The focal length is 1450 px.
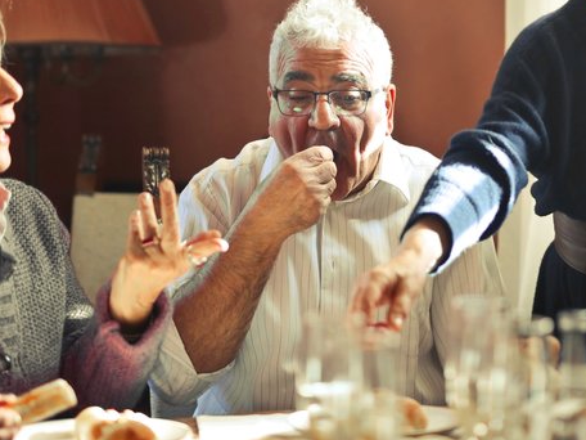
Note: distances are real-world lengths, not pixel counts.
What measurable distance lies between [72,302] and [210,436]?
38 cm

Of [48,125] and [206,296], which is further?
[48,125]

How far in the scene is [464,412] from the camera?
137 cm

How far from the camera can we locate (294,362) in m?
2.39

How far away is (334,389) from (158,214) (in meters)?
2.34

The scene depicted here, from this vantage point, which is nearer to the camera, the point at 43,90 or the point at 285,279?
the point at 285,279

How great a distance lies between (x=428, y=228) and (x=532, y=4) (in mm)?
1538

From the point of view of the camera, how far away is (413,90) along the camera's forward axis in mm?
4071

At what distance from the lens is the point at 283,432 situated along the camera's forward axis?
1913mm

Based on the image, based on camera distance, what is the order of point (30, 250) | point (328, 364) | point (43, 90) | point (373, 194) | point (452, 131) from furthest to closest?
point (43, 90)
point (452, 131)
point (373, 194)
point (30, 250)
point (328, 364)

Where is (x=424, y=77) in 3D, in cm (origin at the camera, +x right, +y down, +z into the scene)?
(37, -40, 404)

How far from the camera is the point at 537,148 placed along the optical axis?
2.51m

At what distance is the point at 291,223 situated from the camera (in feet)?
7.72

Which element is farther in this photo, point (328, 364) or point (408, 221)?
point (408, 221)

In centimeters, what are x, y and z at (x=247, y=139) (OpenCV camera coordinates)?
(-14, -26, 465)

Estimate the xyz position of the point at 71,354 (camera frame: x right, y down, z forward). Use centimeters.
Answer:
(-32, 19, 213)

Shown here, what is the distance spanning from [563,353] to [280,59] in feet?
4.21

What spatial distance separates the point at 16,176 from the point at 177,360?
286 cm

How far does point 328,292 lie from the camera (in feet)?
8.06

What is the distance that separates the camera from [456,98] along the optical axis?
13.0 ft

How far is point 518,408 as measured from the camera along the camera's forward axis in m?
1.28

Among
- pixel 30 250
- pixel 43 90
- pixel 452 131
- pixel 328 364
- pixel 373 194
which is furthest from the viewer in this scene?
pixel 43 90

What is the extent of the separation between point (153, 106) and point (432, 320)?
2763 mm
